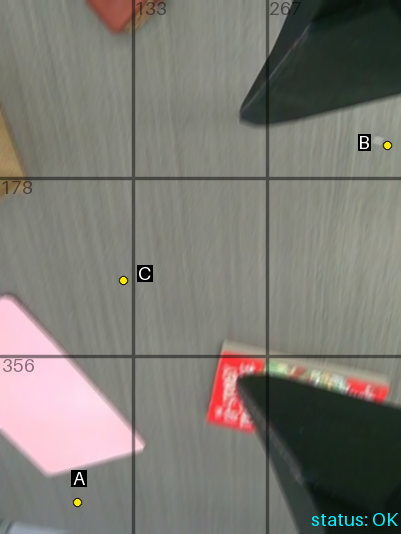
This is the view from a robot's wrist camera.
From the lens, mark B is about 0.382 metres away.
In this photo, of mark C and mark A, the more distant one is mark A.
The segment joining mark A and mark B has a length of 0.755 metres.
